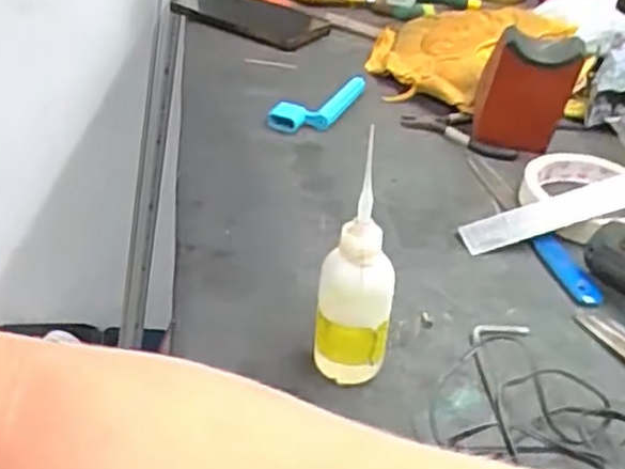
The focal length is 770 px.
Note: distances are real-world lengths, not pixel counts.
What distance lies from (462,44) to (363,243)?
1.468 ft

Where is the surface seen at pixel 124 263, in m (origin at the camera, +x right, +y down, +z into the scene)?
(-0.308, 0.047, 1.254)

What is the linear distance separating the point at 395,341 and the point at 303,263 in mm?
80

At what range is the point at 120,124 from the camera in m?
1.139

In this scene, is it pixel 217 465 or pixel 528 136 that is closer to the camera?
pixel 217 465

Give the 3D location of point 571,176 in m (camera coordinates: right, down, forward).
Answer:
(0.198, -0.044, 0.590)

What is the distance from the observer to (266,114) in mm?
658

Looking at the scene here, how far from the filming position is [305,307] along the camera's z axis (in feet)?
1.466

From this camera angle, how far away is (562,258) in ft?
1.650

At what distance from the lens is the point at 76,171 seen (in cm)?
129.1

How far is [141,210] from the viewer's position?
1164 mm

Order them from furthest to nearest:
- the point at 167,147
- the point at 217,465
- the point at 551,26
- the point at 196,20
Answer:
1. the point at 167,147
2. the point at 196,20
3. the point at 551,26
4. the point at 217,465

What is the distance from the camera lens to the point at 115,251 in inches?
49.78

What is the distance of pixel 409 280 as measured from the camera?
47.9 cm

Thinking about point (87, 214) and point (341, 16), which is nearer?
point (341, 16)

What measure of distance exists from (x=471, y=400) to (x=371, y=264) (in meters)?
0.104

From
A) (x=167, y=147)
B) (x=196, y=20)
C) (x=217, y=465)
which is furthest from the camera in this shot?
(x=167, y=147)

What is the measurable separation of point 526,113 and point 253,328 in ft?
0.955

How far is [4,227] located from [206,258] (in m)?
1.122

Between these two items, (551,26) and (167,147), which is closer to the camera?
(551,26)

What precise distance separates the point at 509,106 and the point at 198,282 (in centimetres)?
29.4

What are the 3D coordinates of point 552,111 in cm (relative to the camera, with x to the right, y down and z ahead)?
(19.0, -9.7, 60.9)

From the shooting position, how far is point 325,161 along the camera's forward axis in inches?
22.84
